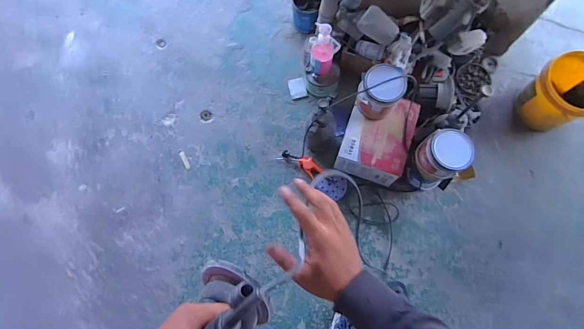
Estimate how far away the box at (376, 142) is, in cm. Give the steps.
Edge pixels: (404, 98), (375, 183)
Physical span ≈ 35.7 cm
Span in the image = sqrt((404 - 375)^2 + (183 - 98)^2) = 90 px
Focal length ≈ 350 px
Distance = focal length * physical span / span in the image = 350 * 35.7 / 90 = 138.8 cm
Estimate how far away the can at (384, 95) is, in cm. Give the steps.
Edge pixels: (381, 63), (381, 119)
Physical span ≈ 20.7 cm
Span in the image = 119 - 63 = 56 px
Distance = focal length * physical span / span in the image = 350 * 20.7 / 56 = 129.4 cm
